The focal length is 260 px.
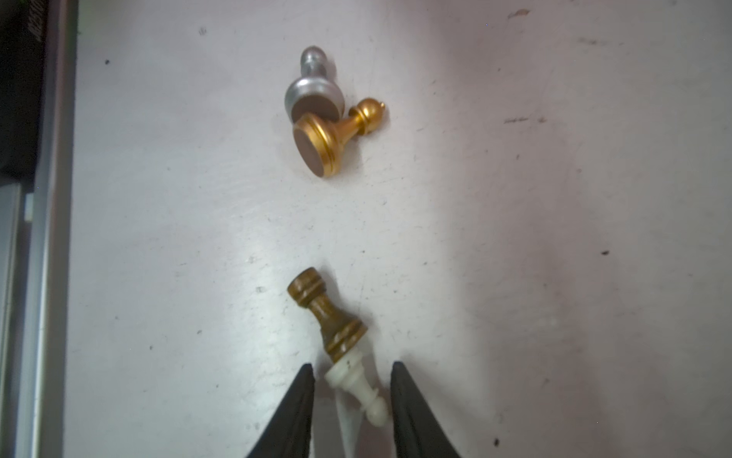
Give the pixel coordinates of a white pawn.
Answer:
[357,385]

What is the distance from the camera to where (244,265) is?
110 mm

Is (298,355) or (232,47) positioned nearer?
(298,355)

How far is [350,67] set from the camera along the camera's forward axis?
0.424 feet

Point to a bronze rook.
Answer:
[323,314]

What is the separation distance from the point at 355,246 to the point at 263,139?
6.6cm

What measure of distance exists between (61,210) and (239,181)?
88 mm

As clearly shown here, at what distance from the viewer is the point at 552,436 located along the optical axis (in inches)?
3.75

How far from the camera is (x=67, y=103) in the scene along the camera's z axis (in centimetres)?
12.9

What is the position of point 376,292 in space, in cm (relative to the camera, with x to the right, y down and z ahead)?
(0.4, 2.4, 10.6)

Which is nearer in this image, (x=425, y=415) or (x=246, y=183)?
(x=425, y=415)

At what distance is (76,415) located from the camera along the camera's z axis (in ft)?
0.32

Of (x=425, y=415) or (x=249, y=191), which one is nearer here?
(x=425, y=415)

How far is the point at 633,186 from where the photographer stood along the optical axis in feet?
0.37

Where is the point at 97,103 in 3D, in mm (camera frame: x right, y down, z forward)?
(-141, -61, 129)

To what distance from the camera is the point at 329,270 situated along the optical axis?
0.356ft

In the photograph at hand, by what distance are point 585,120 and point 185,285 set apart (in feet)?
0.62

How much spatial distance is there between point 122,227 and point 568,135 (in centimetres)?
20.6

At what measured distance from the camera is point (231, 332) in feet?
0.34
